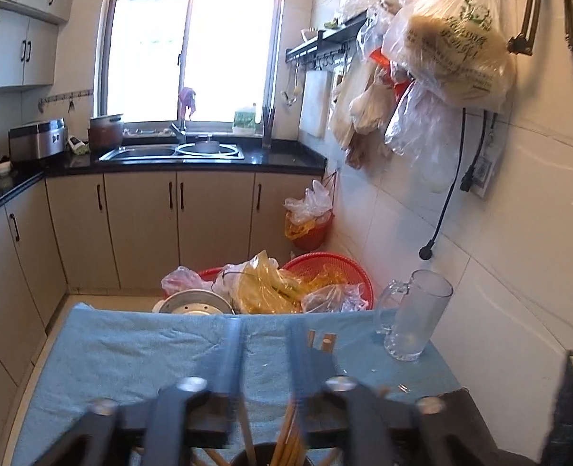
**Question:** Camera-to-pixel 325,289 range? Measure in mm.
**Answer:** 889 mm

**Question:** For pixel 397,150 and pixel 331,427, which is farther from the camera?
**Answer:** pixel 397,150

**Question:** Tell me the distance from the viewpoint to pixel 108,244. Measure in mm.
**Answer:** 1310 mm

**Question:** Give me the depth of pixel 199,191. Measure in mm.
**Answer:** 1313 mm

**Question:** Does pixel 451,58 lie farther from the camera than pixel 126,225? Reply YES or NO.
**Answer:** NO

